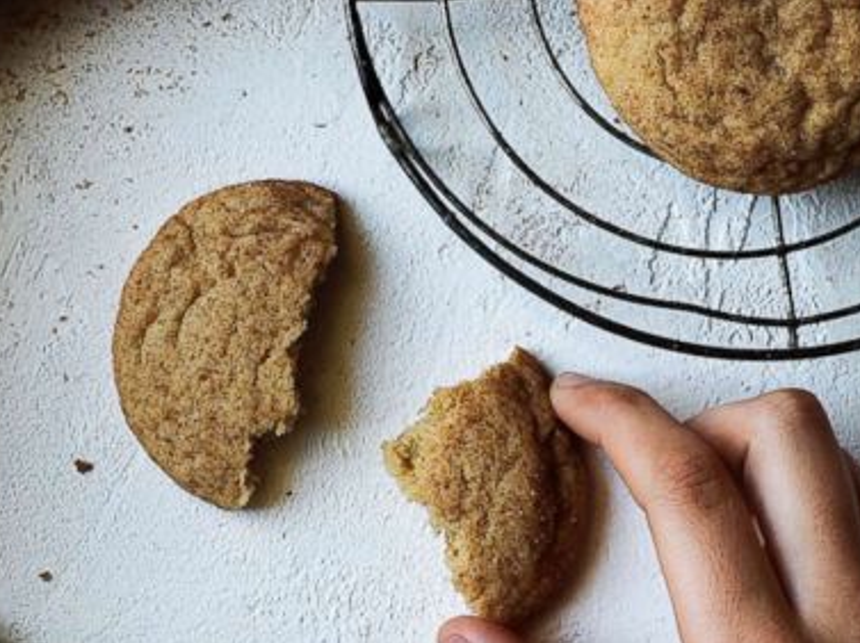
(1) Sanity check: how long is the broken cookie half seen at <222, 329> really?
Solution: I'd put the broken cookie half seen at <222, 329> at 0.066 meters.
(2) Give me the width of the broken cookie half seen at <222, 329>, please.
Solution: About 0.039 meters.
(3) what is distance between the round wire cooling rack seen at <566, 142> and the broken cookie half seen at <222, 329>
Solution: They're about 0.085 meters apart.
